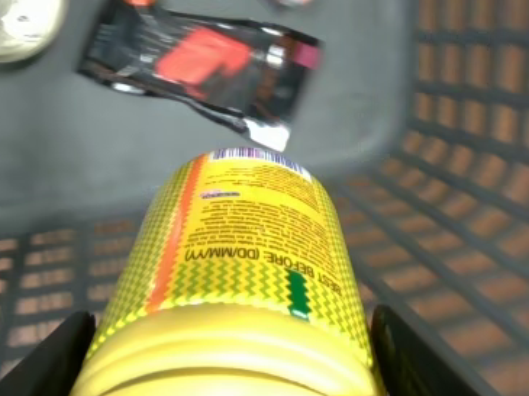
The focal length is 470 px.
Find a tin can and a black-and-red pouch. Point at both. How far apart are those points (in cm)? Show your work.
Tin can: at (231, 348), depth ≈ 6.3 cm
Black-and-red pouch: at (228, 66), depth ≈ 30.5 cm
Offset in the image plane ≈ 9.1 cm
Depth offset = 30.5 - 6.3 = 24.2 cm
Total distance = sqrt(offset in the image plane^2 + depth offset^2) = sqrt(9.1^2 + 24.2^2) = 25.9 cm
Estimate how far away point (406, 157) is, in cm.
35.3
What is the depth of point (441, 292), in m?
0.244
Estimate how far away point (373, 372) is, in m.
0.073
